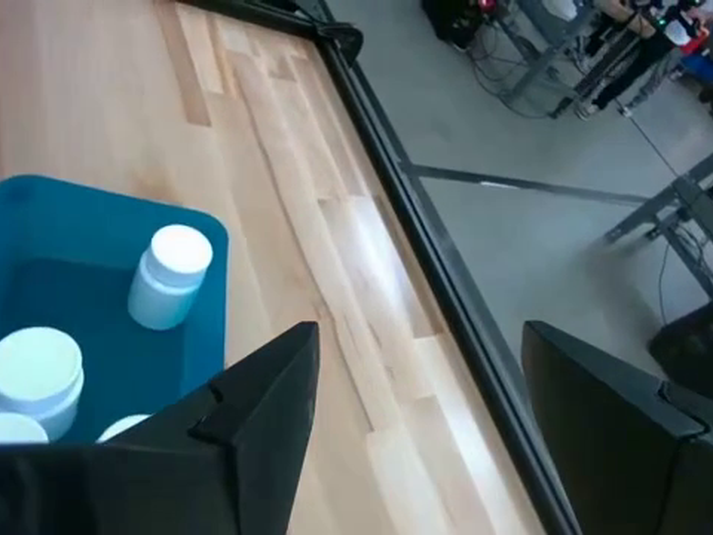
Operator: If the bottle located at (176, 257) slid sideways at a constant speed, which way, left or right, would get it out of the photo later?
Robot: right
Operator: To set a cup down as far from the round white cap located at (5, 428) as possible, which side of the image should it go on, right or left?
Robot: right
Operator: If you index the photo as a matrix with rows counted from the top, does the round white cap located at (5, 428) sit in an earlier row than the bottle located at (176, 257)?
Robot: no
Operator: If someone said the round white cap located at (5, 428) is to the right of the bottle located at (176, 257) in this photo, would they be wrong?
Robot: yes
